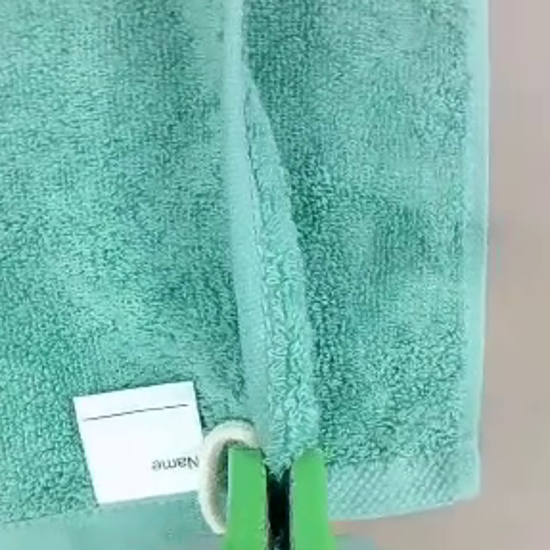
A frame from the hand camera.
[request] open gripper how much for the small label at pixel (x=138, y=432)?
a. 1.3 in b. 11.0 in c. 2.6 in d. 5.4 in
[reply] a. 1.3 in
